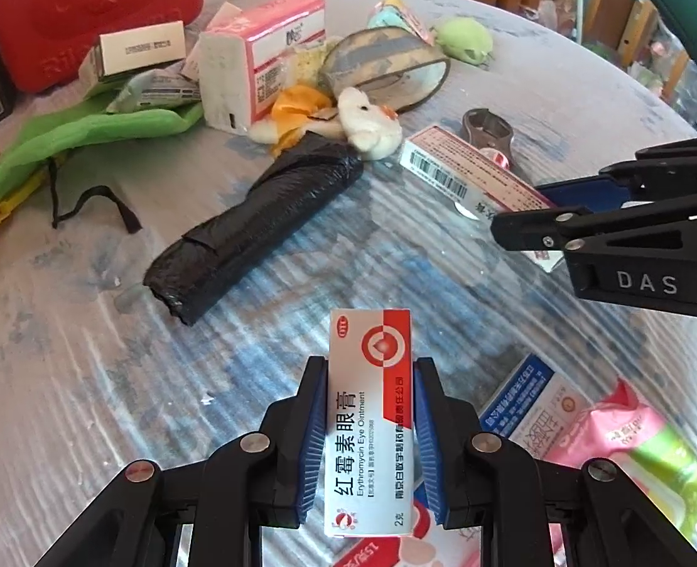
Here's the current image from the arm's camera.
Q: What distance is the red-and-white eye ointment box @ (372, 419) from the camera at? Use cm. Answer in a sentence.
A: The red-and-white eye ointment box @ (372, 419) lies at roughly 10.6 cm from the camera.
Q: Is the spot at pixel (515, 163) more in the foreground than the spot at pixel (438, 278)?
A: No.
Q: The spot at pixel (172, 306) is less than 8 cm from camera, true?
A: No.
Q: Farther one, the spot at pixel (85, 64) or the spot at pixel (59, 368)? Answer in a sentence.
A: Of the two, the spot at pixel (85, 64) and the spot at pixel (59, 368), the farther is the spot at pixel (85, 64).
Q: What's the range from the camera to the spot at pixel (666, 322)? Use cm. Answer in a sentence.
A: In this image, the depth of the spot at pixel (666, 322) is roughly 20.4 cm.
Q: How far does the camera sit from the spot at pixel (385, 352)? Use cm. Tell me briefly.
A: The spot at pixel (385, 352) sits 11.3 cm from the camera.
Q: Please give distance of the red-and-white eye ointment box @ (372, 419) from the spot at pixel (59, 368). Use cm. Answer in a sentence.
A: The distance separating the red-and-white eye ointment box @ (372, 419) and the spot at pixel (59, 368) is roughly 18.4 cm.
